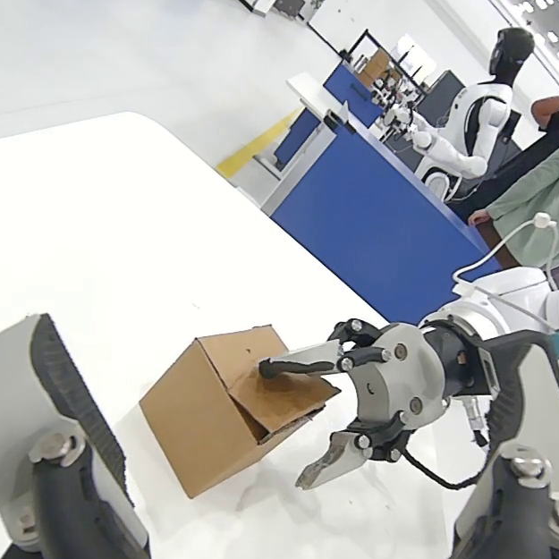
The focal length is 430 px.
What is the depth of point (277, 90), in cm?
443.4
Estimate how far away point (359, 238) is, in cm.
119.8
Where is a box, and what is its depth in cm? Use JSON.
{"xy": [215, 418], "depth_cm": 27.3}
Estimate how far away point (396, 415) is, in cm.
28.3
